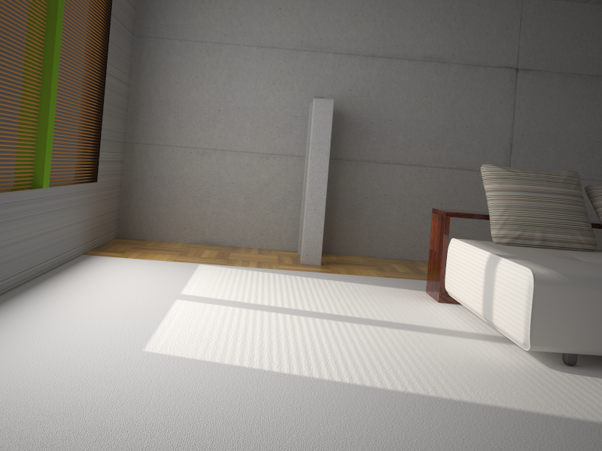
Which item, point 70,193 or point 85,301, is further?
point 70,193

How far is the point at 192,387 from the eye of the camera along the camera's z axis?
2840 millimetres

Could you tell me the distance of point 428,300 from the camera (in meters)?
5.22

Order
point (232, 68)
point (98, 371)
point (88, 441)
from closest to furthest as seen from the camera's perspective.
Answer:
point (88, 441) < point (98, 371) < point (232, 68)

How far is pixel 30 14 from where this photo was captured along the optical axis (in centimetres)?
458

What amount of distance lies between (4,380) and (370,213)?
524 cm

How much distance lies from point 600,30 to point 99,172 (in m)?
5.86

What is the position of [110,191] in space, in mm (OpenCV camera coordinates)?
(-2018, -363, 6795)

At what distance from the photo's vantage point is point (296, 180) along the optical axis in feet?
24.3

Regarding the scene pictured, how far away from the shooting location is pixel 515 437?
2621 millimetres

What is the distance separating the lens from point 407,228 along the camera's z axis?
24.7 feet

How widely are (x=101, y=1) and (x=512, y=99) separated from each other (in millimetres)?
4665

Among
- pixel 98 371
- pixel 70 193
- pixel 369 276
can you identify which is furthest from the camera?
pixel 369 276

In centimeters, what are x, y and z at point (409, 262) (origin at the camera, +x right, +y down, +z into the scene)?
(123, 40, 739)

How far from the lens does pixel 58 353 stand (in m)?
3.14

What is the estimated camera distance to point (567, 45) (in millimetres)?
7429

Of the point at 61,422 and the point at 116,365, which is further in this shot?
the point at 116,365

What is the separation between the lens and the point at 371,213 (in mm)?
7497

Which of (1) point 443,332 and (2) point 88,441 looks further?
(1) point 443,332

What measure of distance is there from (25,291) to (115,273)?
3.18 feet

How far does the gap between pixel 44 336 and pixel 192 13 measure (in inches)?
190

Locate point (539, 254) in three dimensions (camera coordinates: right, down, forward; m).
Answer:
(1.61, 0.19, 4.43)

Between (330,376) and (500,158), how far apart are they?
16.7ft
